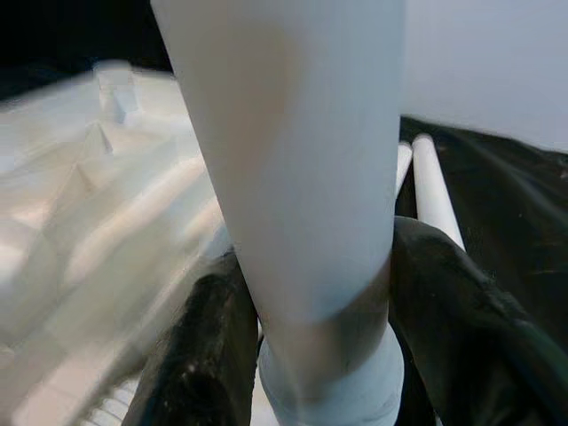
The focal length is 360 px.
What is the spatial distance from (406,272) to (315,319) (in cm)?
2.1

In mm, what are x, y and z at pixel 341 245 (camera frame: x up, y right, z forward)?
(-6, 10, 63)

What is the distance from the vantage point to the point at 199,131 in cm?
6.0

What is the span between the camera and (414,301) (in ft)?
0.228

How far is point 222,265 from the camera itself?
0.244 feet

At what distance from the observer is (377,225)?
2.59 inches

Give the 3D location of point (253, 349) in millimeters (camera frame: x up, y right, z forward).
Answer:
(-30, -7, 75)

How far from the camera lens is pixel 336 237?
6.2 centimetres

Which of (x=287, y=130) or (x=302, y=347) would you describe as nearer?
(x=287, y=130)

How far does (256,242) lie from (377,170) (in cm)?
2.5

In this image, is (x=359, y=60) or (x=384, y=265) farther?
(x=384, y=265)

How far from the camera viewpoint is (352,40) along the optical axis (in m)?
0.051

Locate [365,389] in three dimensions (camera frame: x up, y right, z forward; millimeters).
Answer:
(-44, 19, 86)

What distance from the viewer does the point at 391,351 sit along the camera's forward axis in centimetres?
9.1

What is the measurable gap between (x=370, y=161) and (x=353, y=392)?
5.8 cm

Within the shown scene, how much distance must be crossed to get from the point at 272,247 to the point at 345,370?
39 mm

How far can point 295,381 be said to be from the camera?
84 mm

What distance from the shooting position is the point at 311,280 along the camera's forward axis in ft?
0.215

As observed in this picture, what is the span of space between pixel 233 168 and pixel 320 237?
0.019 metres

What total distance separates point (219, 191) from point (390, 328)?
0.057 metres
